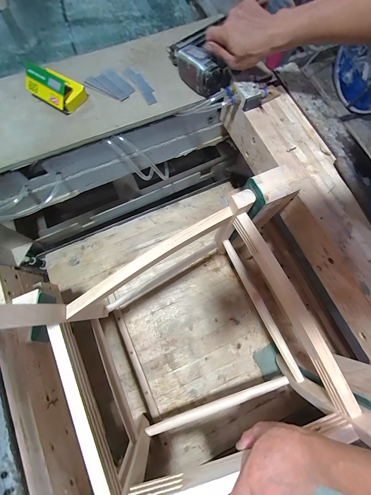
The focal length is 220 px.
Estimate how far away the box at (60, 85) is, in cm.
50.4
